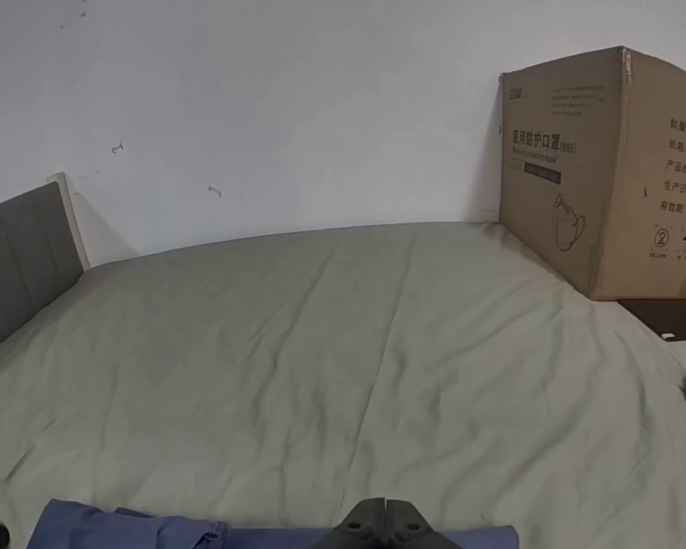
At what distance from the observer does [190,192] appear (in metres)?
1.18

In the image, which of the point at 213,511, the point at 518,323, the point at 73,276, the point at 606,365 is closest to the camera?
the point at 213,511

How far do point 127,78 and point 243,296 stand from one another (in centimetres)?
92.7

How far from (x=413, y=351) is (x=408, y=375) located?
55mm

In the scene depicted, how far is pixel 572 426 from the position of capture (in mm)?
339

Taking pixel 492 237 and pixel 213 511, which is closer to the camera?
pixel 213 511

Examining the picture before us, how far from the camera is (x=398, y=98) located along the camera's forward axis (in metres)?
1.07

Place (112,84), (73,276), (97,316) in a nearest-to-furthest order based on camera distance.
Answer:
(97,316)
(112,84)
(73,276)

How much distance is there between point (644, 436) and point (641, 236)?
43.7 cm

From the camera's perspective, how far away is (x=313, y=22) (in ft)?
3.22

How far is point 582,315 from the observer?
0.56 metres

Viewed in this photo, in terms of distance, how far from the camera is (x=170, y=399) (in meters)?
0.46

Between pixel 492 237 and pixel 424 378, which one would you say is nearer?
pixel 424 378

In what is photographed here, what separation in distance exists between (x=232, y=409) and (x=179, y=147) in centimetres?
99.5

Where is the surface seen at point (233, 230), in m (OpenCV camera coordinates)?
(-0.366, -0.156, 1.228)

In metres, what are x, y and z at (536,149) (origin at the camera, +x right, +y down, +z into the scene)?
(0.480, -0.341, 0.847)

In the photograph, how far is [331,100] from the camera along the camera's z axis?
3.529 ft

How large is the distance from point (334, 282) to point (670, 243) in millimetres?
708

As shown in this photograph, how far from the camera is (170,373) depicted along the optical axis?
0.52 metres

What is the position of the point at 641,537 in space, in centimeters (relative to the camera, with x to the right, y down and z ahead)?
(26.5, 22.0, 19.6)

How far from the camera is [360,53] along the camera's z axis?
1.02 m

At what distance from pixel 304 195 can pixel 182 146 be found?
43.9cm

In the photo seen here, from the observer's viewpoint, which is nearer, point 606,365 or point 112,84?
point 606,365
